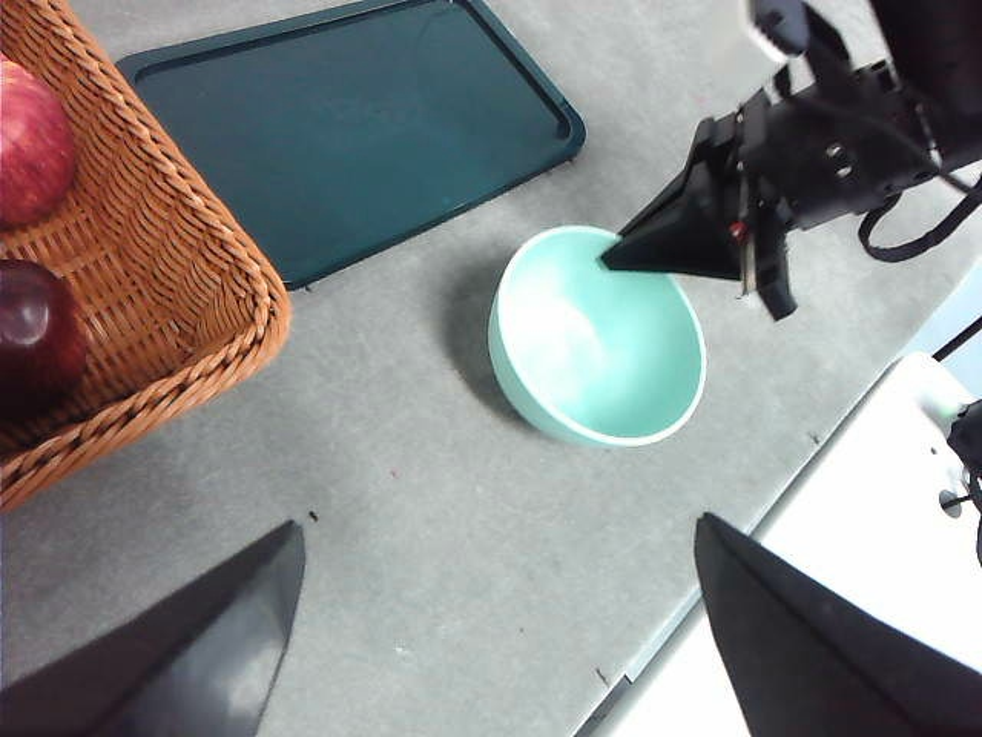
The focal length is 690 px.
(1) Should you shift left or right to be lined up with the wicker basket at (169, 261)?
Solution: Left
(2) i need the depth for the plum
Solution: 10.1 inches
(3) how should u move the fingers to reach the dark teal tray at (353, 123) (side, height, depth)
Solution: 3.6 inches left; 2.5 inches up; 13.7 inches forward
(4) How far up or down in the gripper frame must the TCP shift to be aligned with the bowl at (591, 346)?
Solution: 2.4 inches down
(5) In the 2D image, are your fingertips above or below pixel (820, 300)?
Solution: Below
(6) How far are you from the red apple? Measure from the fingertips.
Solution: 10.8 inches
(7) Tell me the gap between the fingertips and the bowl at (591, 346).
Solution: 11.9 inches
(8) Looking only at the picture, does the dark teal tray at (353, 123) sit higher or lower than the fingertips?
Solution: Higher
